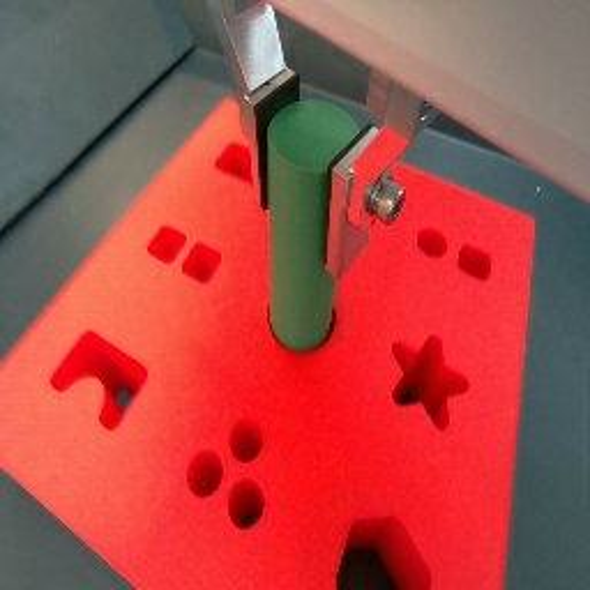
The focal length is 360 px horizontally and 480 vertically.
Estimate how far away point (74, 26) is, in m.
0.332
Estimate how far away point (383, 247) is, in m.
0.209
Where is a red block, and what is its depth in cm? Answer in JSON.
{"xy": [155, 409], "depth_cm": 16.2}
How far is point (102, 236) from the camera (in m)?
0.280
